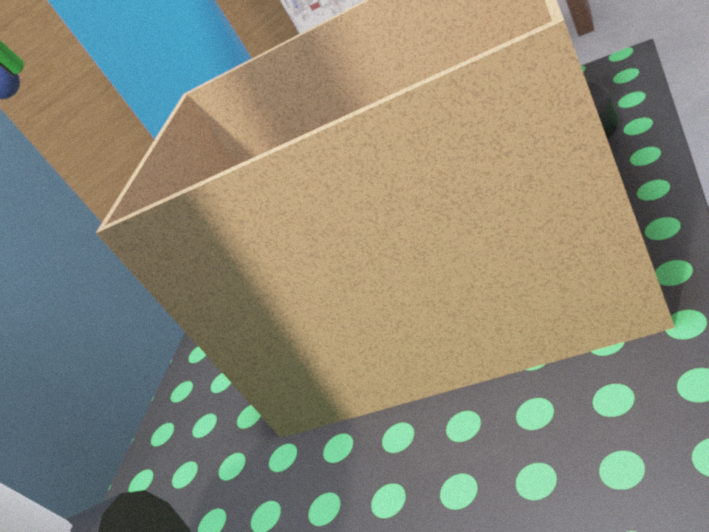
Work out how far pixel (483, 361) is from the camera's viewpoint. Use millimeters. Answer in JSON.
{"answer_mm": 486}
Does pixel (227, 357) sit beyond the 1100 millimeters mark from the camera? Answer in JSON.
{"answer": false}
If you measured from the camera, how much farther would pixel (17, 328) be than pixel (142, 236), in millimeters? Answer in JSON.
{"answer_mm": 446}
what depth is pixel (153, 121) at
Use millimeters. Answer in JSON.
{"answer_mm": 2050}
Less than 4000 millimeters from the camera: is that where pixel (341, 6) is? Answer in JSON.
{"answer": true}
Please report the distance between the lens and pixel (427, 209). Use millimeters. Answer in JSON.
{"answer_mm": 412}
